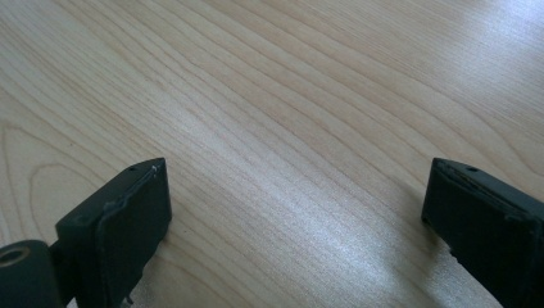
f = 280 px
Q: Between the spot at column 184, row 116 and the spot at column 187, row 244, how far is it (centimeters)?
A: Approx. 5.4 centimeters
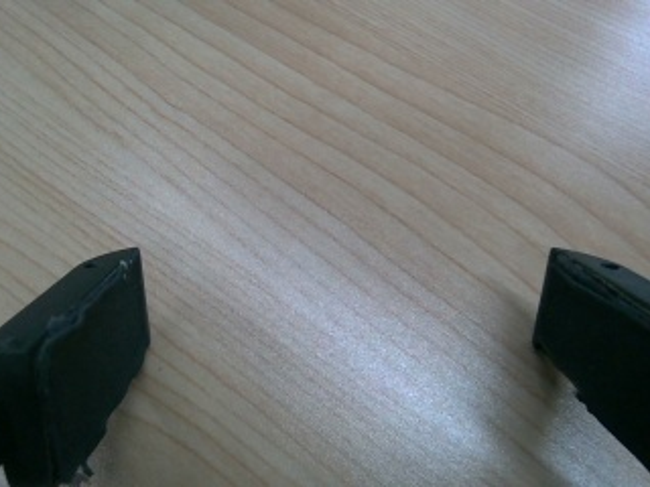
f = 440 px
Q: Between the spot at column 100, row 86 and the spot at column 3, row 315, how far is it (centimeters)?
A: Approx. 7.5 centimeters
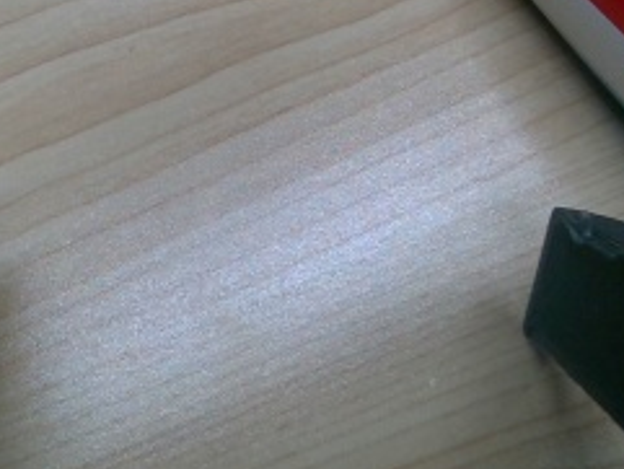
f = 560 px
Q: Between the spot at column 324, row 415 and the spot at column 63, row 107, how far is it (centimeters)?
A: Approx. 7.8 centimeters
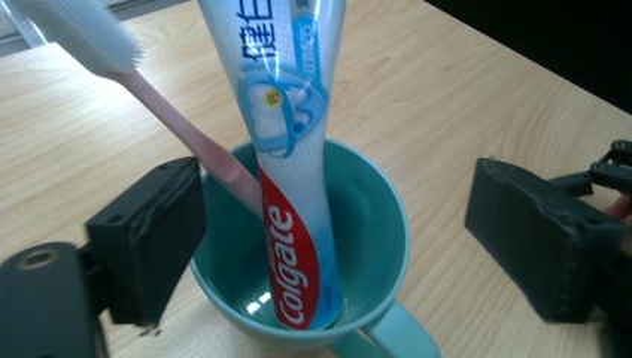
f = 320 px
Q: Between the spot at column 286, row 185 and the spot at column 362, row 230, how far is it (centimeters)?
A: Approx. 6.6 centimeters
